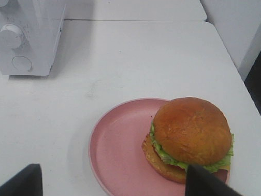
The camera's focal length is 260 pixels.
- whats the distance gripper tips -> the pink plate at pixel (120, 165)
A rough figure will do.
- It's 11 inches.
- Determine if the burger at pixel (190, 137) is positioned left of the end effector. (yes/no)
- no
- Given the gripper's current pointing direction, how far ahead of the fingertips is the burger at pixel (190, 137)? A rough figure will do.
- Approx. 7 inches.
